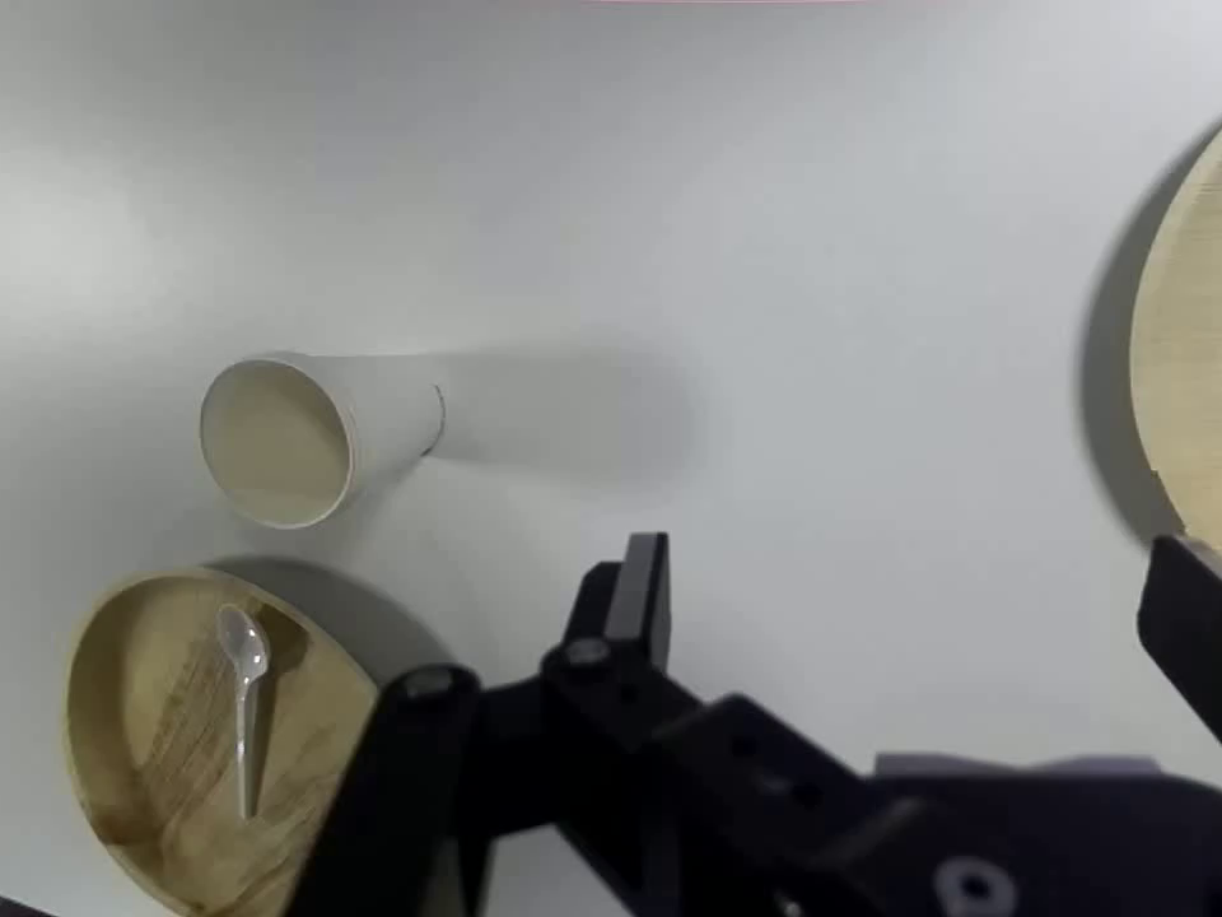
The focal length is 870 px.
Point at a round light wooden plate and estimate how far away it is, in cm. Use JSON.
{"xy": [209, 861], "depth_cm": 57.4}
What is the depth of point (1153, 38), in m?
0.36
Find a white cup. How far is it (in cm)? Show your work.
Pixel: (321, 424)
Endpoints: (200, 440), (435, 440)
Apparent size = 435 − 200 = 235 px
Actual size ≈ 10.7 cm
Depth = focal length × actual size / apparent size = 870 × 10.7 / 235 = 39.6 cm
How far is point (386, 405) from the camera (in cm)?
40.5
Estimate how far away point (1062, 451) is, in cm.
40.9
